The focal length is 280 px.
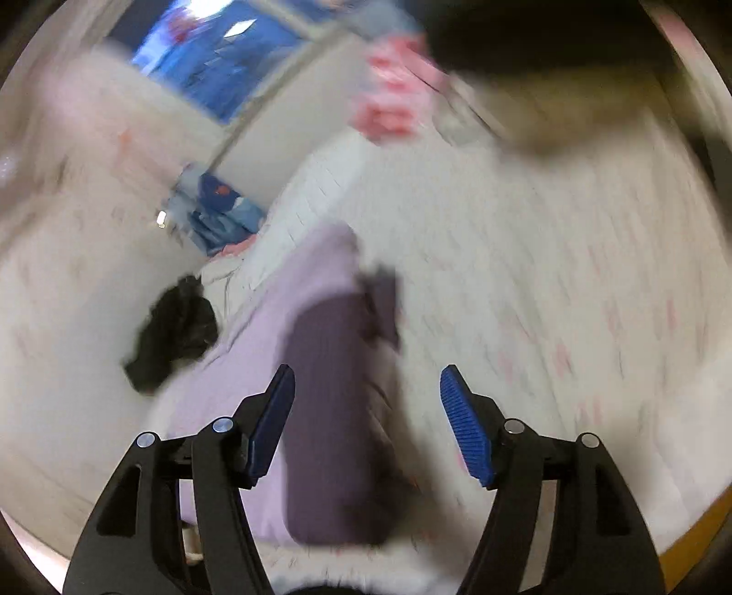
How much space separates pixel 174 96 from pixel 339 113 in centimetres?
98.0

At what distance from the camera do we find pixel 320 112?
1.034 metres

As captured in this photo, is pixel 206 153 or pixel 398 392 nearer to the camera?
pixel 398 392

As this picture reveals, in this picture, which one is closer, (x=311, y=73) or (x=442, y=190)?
(x=442, y=190)

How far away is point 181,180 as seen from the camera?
108.1 centimetres

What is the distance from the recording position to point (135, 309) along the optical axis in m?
1.232

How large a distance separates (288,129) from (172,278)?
44.78 inches

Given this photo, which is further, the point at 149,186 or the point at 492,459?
the point at 149,186

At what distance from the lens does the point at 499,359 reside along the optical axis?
17.0 cm

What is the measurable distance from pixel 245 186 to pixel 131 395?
3.889 feet

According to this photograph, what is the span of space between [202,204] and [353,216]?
0.996 m

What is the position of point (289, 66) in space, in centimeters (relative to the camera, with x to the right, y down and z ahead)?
(-32.6, -103.3, 88.6)

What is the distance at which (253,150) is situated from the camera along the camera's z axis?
3.604 feet

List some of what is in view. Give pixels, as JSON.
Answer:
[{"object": "purple garment", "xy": [330, 412]}]

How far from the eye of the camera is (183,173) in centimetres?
107.5

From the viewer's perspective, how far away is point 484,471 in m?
0.062

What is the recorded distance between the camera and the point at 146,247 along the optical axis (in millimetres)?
1335

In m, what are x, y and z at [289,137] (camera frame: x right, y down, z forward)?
(-0.334, -0.735, 1.088)
